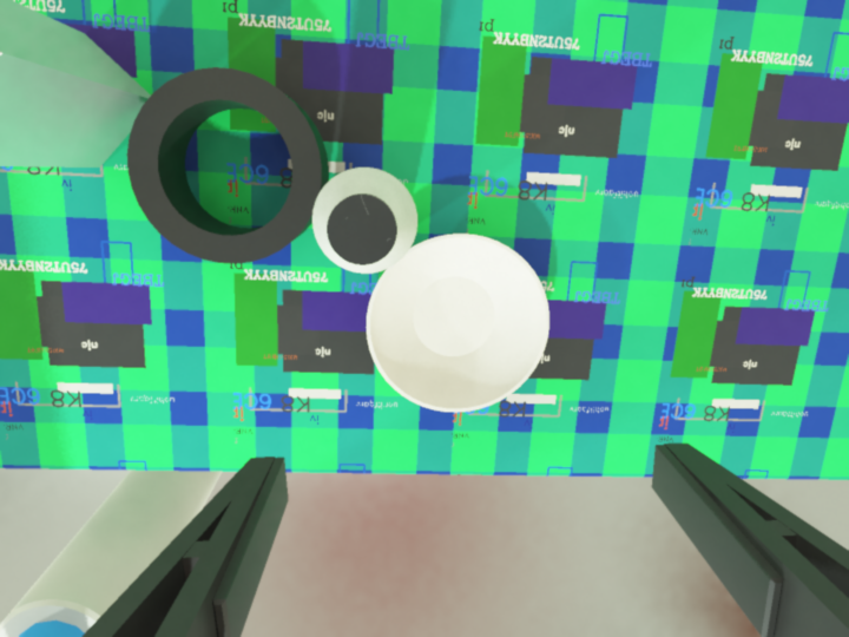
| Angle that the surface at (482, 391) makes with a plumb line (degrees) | 45 |
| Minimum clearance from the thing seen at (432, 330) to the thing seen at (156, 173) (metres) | 0.056 |
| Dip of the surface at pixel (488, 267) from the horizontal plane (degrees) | 37 |
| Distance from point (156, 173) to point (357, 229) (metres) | 0.159 |
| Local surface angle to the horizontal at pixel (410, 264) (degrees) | 43 |
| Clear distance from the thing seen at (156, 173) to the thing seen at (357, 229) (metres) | 0.004 |
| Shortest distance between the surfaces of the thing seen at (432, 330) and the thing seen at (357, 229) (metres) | 0.007 |
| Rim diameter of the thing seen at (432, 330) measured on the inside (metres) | 0.117 |
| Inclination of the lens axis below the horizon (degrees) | 75 |
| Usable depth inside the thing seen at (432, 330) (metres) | 0.025 |
